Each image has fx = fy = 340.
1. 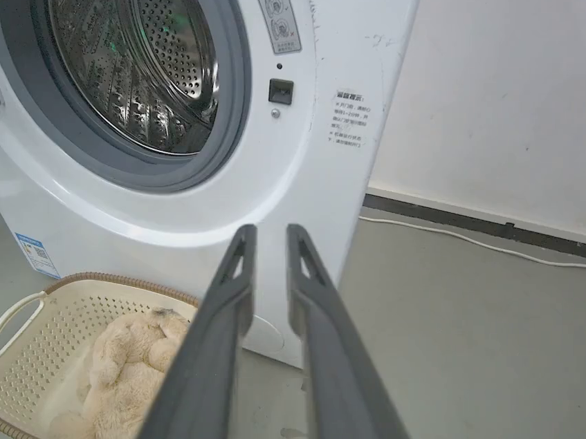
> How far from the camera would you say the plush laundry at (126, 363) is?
approximately 48.0 cm
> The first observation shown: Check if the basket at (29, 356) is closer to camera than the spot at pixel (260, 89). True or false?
false
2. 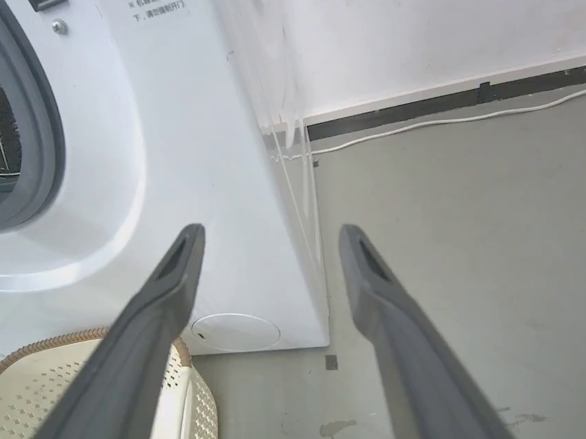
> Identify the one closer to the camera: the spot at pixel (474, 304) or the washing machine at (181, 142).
the washing machine at (181, 142)
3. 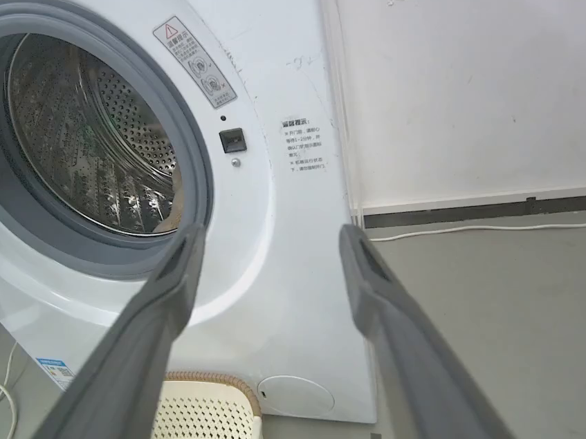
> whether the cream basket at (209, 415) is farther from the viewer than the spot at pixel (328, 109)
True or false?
true
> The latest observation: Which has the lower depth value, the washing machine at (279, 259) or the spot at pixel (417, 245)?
the washing machine at (279, 259)
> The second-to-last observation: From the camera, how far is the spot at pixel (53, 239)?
approximately 32.6 cm
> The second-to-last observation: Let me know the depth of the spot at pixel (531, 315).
approximately 47.0 cm
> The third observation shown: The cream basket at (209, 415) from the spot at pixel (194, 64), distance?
approximately 50.3 cm
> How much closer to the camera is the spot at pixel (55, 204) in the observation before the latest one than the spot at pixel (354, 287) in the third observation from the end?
47.2 cm
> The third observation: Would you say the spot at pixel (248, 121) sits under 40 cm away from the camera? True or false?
true
